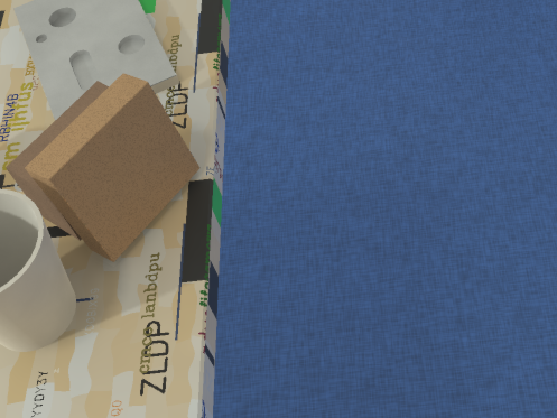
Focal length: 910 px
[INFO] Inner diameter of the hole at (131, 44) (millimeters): 22
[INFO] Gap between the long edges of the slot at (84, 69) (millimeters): 17
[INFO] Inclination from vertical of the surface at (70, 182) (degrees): 11
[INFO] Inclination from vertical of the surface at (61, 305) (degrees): 8
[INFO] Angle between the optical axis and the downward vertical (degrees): 36
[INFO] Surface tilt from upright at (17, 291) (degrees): 8
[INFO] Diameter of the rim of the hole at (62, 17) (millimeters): 23
